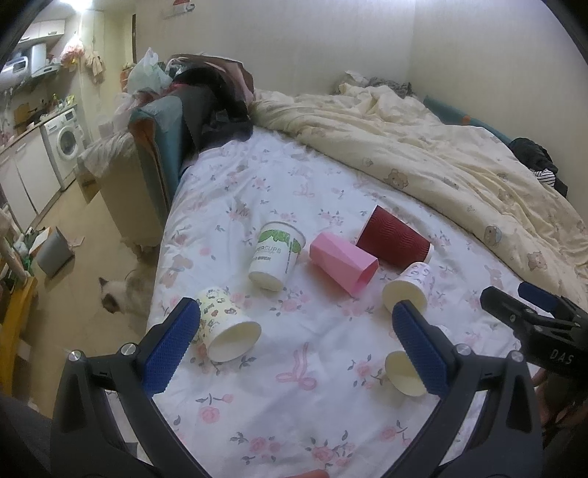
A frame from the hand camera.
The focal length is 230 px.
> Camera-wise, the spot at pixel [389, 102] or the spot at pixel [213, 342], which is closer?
spot at pixel [213, 342]
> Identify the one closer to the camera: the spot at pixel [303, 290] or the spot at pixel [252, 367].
spot at pixel [252, 367]
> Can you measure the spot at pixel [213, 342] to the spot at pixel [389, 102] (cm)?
123
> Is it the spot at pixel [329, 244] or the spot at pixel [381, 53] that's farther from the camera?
spot at pixel [381, 53]
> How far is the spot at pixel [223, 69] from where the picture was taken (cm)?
91
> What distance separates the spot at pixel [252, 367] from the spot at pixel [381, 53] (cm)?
188
